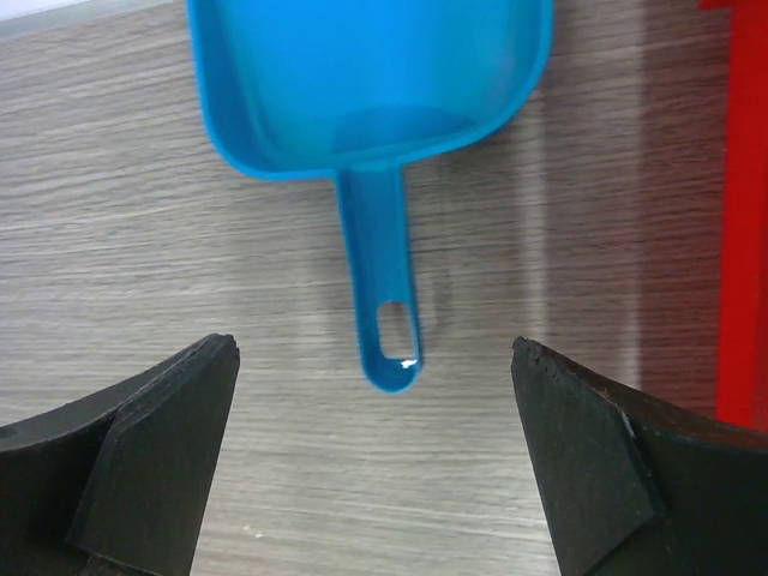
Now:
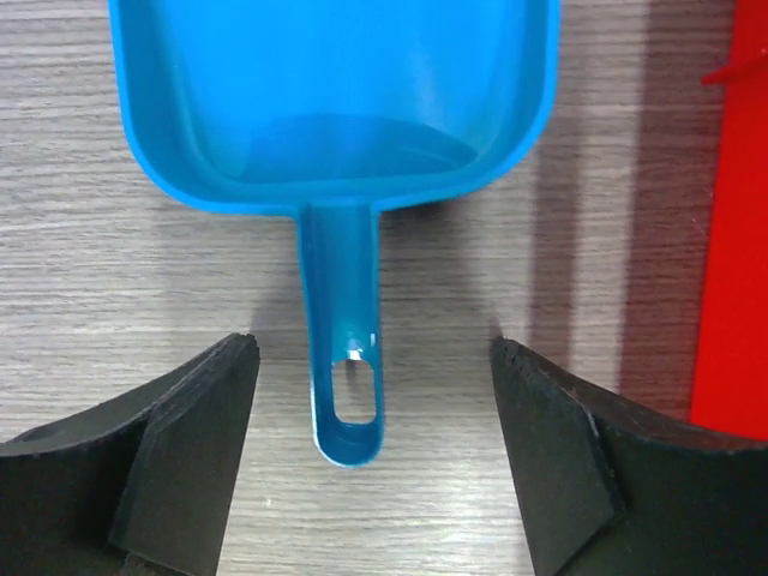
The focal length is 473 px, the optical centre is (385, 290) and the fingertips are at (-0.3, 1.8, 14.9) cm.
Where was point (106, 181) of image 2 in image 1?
[198, 170]
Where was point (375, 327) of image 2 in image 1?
[408, 275]
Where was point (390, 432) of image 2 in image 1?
[436, 372]
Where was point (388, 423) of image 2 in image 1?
[432, 363]
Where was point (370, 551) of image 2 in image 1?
[425, 482]
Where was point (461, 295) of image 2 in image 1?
[493, 242]
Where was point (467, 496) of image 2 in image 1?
[511, 433]
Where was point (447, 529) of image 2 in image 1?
[494, 464]
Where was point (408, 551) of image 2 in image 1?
[459, 484]
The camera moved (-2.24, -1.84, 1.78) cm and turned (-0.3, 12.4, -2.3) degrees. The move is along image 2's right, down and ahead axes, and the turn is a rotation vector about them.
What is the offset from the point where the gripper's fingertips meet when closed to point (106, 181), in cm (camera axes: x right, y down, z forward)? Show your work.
In image 1: (198, 170)
Lens distortion: small
Corrected for the turn = (198, 170) rotated by (0.3, -12.4, 2.3) degrees = (72, 142)
Shift in y = 142 - 181 = -39 px
Pixels from centre = 142 - 290 = -148 px
Depth = (focal length * move down - pixels from centre * move ahead) / shift = (473 * (-1.84) - (-148) * 1.78) / (-39) = (-870.32 - (-263.44)) / (-39) = -606.88 / (-39) = 15.6 cm
Right of the camera = (x - centre x) * depth / focal length = (106 - 385) * 15.6 / 473 = -9.2 cm
Down from the camera = (y - centre y) * depth / focal length = (181 - 290) * 15.6 / 473 = -3.6 cm
From the fingertips = (right, down, depth) - fingertips = (-9.2, -3.6, 15.6) - (-0.3, 1.8, 14.9) = (-8.9, -5.4, 0.7) cm
Between the fingers? no
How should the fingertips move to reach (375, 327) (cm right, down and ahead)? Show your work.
In image 1: (408, 275)
Lens distortion: small
Corrected for the turn = (408, 275) rotated by (0.3, -12.4, 2.3) degrees = (306, 271)
Shift in x = 306 - 375 = -69 px
Pixels from centre = 306 - 385 = -79 px
Depth = (focal length * move right - pixels from centre * move ahead) / shift = (473 * (-2.24) - (-79) * 1.78) / (-69) = (-1059.52 - (-140.62)) / (-69) = -918.9 / (-69) = 13.3 cm
Right of the camera = (x - centre x) * depth / focal length = (375 - 385) * 13.3 / 473 = -0.3 cm
Down from the camera = (y - centre y) * depth / focal length = (327 - 290) * 13.3 / 473 = 1.0 cm
From the fingertips = (right, down, depth) - fingertips = (-0.3, 1.0, 13.3) - (-0.3, 1.8, 14.9) = (0.0, -0.8, -1.6) cm
Between the fingers? maybe
